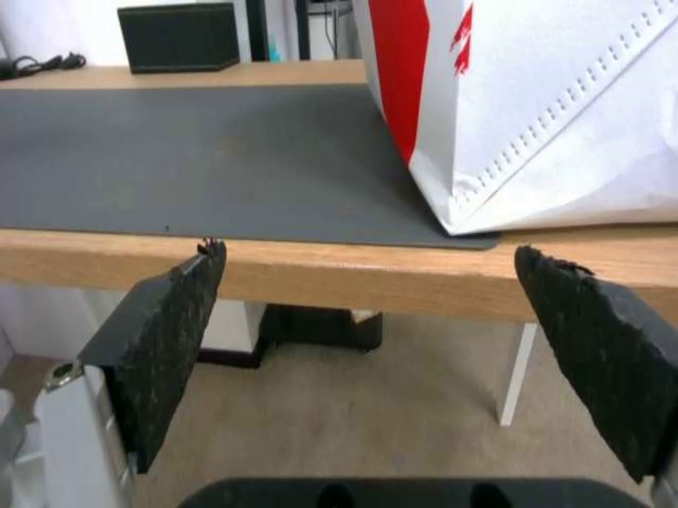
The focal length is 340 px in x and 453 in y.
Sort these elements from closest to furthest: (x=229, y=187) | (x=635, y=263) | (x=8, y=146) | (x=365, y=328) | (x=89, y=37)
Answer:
1. (x=635, y=263)
2. (x=229, y=187)
3. (x=8, y=146)
4. (x=89, y=37)
5. (x=365, y=328)

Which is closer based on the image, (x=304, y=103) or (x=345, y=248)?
(x=345, y=248)

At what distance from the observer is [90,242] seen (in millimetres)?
232

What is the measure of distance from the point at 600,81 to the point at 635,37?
0.021 m

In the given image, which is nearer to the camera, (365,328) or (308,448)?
(308,448)

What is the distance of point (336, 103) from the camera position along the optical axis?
461mm

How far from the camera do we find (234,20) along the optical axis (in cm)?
77.5

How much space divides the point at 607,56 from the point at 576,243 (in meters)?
0.078

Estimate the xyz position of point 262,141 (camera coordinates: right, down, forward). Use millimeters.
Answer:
(-82, -86, 356)

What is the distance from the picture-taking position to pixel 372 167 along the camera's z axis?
290mm

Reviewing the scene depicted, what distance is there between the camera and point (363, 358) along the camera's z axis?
123.0cm

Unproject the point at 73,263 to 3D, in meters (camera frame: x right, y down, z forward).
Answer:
(-0.185, 0.006, 0.233)

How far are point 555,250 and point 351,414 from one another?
969 millimetres

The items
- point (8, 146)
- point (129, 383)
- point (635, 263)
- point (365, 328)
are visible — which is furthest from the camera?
point (365, 328)

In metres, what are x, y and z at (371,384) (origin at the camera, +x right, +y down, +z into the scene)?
(0.102, 0.336, 1.150)

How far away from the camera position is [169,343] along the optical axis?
0.298ft

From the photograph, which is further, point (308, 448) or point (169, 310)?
point (308, 448)

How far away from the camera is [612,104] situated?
0.628ft

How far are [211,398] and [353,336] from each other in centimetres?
51.2

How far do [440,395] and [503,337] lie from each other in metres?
0.368

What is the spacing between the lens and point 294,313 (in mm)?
1279

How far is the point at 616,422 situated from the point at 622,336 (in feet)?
0.053

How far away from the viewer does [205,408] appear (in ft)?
3.638
